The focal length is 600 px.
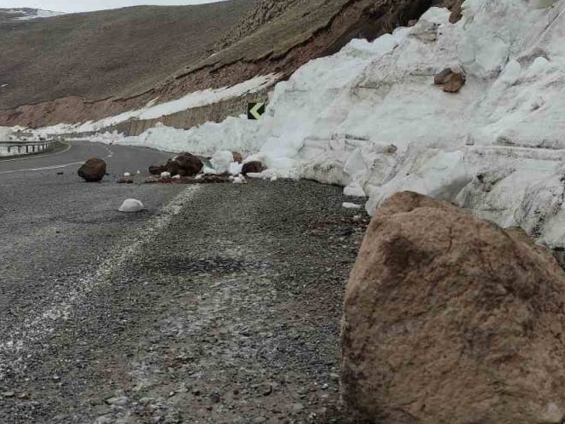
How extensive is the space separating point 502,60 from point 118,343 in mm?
8089

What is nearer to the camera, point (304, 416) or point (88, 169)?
point (304, 416)

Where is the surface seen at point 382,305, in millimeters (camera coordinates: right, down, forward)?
(301, 281, 1831)

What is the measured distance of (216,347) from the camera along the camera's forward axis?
8.35ft

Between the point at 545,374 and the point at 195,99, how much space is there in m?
43.2

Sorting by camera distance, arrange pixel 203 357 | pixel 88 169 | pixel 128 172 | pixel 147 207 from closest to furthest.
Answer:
pixel 203 357 < pixel 147 207 < pixel 88 169 < pixel 128 172

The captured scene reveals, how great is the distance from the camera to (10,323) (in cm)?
273

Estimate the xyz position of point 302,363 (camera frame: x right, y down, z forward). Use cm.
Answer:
(8, 60, 243)

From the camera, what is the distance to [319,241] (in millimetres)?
4889

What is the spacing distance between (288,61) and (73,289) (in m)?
33.0

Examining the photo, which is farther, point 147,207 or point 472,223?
point 147,207

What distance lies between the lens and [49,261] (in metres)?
3.97

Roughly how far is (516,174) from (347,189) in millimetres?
3054

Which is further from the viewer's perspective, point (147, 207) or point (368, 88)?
point (368, 88)

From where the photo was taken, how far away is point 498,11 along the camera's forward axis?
9.28m

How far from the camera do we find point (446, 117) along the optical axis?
929 centimetres

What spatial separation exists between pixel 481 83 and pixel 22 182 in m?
7.47

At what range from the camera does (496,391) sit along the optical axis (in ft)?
5.69

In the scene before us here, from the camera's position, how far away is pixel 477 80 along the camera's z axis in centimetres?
936

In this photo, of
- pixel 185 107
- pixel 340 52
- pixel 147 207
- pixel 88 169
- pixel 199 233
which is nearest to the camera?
pixel 199 233

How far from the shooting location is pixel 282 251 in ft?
14.7

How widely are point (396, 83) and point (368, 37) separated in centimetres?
1775

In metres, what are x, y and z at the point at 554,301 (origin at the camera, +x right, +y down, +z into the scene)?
(0.85, 0.28, 1.90)
